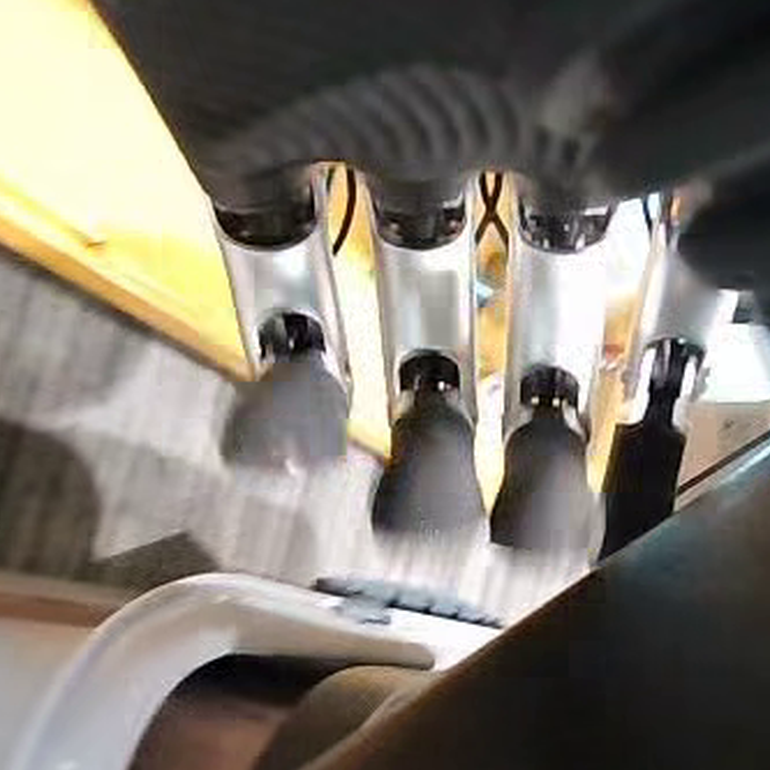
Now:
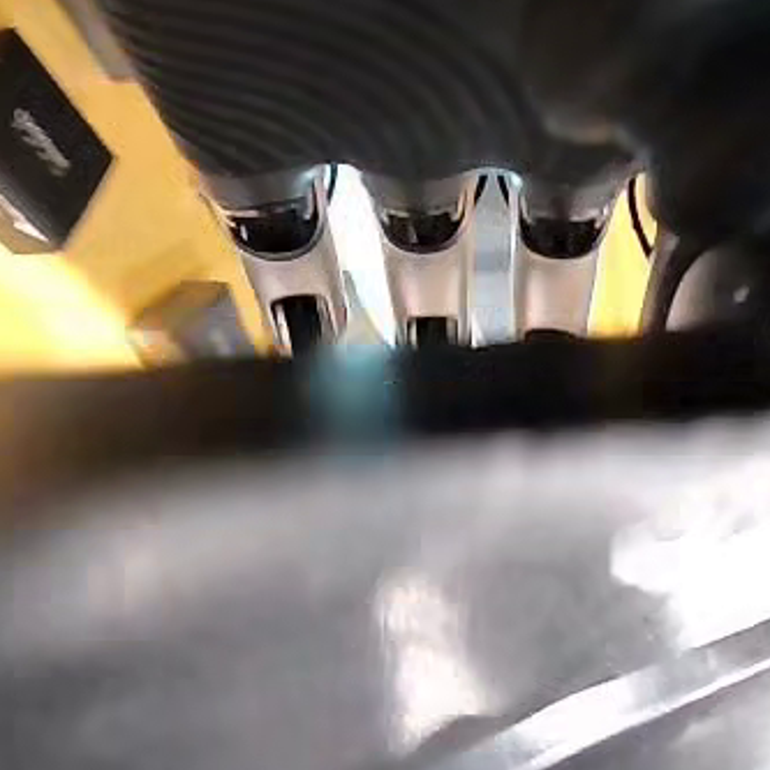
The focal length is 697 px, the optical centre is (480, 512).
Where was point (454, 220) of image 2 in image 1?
on the gripper
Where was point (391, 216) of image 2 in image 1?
on the gripper
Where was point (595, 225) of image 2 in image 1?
on the gripper
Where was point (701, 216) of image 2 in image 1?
on the gripper
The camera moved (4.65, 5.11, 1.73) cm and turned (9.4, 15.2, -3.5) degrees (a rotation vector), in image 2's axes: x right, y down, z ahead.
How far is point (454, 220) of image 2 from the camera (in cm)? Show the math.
Match in image 1: it moves with the camera, so can't triangulate
Depth by eye ~ 12.1 cm
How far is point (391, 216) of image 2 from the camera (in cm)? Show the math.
Match in image 1: it moves with the camera, so can't triangulate
Depth by eye ~ 11.4 cm
